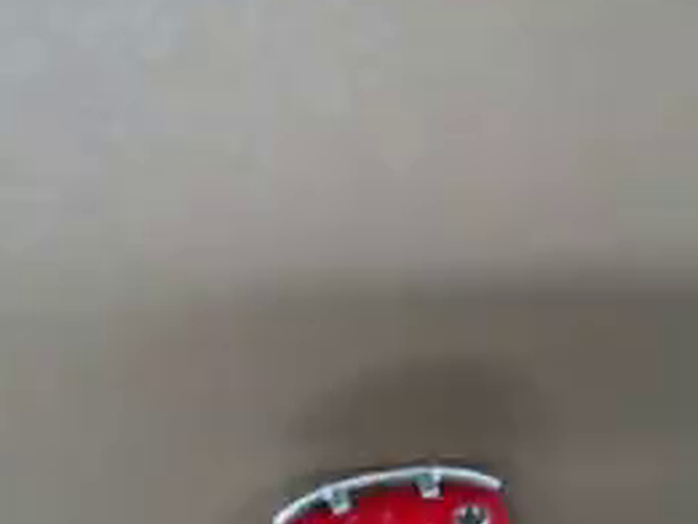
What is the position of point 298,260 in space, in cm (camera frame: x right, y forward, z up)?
(-1.0, 20.0, 0.0)

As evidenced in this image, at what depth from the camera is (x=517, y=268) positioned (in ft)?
0.651

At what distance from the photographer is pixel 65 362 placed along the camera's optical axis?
0.669 ft

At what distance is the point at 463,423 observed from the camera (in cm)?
20.2

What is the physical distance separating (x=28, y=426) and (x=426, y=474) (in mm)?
80

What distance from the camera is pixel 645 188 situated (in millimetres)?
196

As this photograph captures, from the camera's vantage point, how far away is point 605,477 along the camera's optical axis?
0.202m

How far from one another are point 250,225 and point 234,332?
21mm

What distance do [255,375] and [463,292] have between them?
4.4 cm

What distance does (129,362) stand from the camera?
0.667 feet

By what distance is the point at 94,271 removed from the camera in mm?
202

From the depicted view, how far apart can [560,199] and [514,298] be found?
2.0cm

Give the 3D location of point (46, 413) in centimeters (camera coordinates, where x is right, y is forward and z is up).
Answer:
(-6.0, 20.5, -3.0)

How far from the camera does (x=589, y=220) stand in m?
0.197

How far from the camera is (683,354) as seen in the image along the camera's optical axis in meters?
0.199

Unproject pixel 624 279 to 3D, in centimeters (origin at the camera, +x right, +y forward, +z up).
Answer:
(5.3, 19.8, -0.4)
